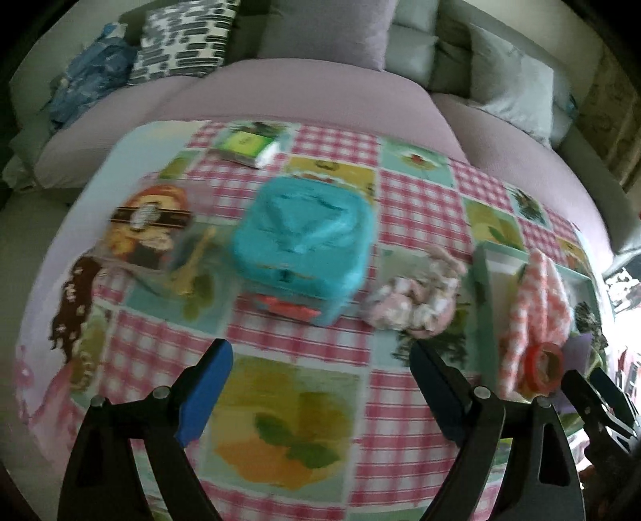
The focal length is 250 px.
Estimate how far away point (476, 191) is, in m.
0.311
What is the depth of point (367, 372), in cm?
18.9
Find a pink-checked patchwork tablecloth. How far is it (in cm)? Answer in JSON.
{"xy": [401, 433], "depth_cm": 16.5}
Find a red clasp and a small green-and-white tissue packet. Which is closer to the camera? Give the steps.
Red clasp: pixel (290, 308), depth ~ 16.7 cm
Small green-and-white tissue packet: pixel (248, 146), depth ~ 27.1 cm
Depths: 16.7 < 27.1
Answer: red clasp
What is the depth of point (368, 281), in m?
0.227
